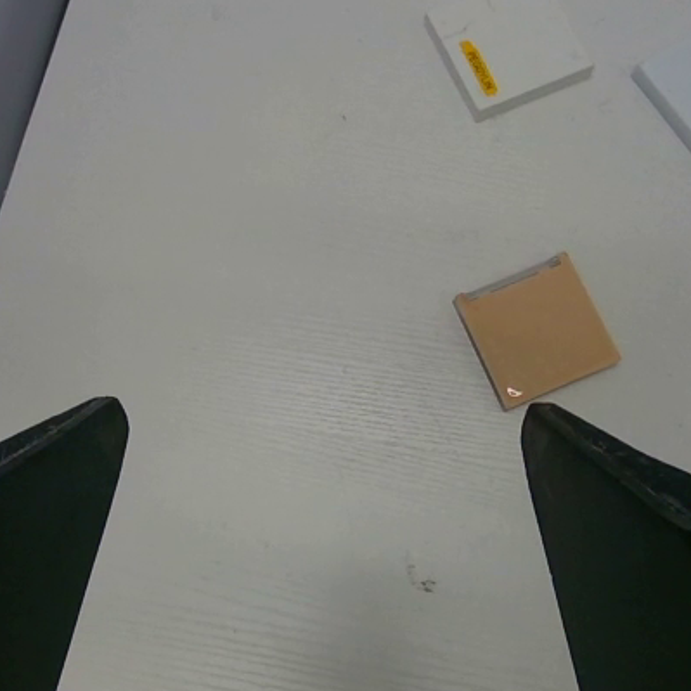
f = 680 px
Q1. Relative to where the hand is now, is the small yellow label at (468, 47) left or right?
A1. right

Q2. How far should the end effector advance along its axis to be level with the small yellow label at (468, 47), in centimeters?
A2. around 30.3 centimeters

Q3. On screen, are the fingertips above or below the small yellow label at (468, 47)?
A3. below

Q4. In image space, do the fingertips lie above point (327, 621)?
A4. yes

